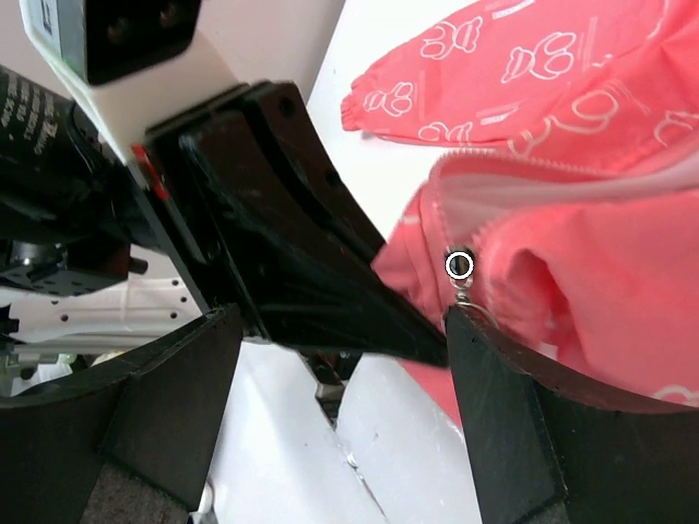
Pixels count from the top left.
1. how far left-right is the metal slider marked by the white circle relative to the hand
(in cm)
Right: 3.9 cm.
